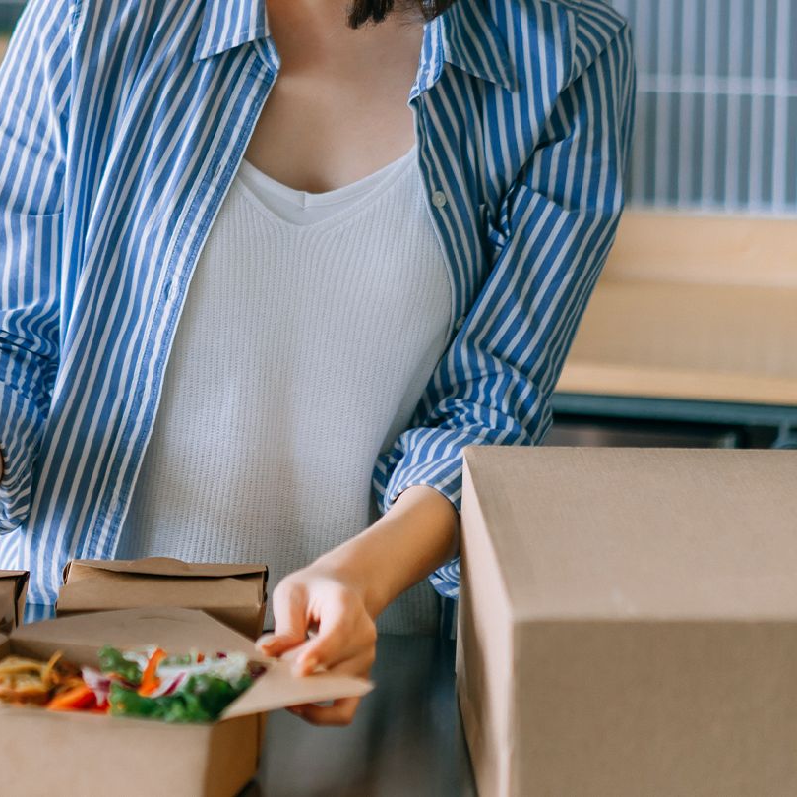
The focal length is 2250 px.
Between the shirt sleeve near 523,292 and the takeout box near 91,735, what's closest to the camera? the takeout box
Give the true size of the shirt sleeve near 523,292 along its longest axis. roughly 0.47 m
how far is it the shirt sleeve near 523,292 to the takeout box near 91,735 roughly 0.66 m
